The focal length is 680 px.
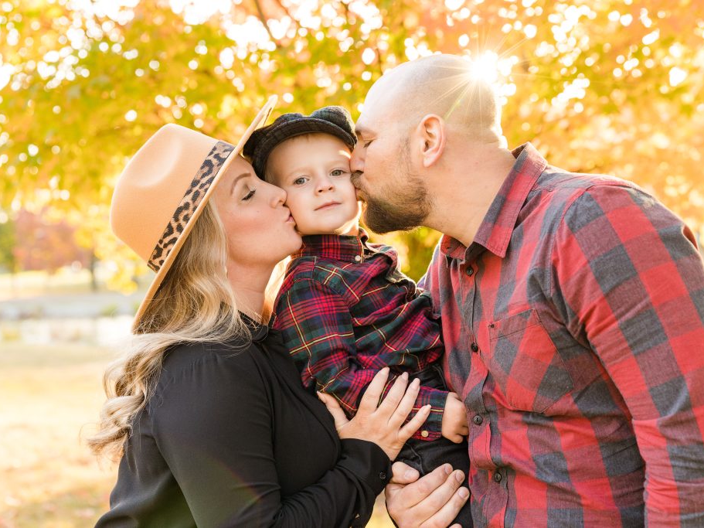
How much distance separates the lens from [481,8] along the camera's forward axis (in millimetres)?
3838

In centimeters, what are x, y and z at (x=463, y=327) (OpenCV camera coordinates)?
(39, 22, 239)

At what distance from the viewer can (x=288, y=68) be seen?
173 inches

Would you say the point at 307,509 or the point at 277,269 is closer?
the point at 307,509

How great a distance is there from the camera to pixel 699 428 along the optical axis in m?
1.71

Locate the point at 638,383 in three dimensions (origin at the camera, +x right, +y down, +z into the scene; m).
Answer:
(0.75, 0.31, 1.78)

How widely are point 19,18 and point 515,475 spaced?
4569 mm

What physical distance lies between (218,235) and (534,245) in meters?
1.14

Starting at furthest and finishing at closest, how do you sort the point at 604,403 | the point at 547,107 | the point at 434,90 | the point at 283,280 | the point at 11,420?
the point at 11,420 → the point at 547,107 → the point at 283,280 → the point at 434,90 → the point at 604,403

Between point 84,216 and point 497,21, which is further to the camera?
point 84,216

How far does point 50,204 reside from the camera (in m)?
5.79

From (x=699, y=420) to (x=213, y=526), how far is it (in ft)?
4.59

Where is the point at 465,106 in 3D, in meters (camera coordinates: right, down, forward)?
(0.38, -0.53, 2.29)

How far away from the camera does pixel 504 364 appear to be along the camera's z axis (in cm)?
207

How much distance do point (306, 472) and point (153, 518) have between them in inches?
20.8

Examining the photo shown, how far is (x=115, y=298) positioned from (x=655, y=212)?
34.6 m

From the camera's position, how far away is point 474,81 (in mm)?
2330

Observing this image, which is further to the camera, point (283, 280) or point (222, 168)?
point (283, 280)

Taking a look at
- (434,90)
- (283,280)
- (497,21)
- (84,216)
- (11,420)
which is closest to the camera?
(434,90)

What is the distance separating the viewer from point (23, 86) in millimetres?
4738

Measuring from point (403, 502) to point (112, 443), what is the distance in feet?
3.37

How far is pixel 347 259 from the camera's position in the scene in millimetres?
2750

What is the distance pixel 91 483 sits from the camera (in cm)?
697
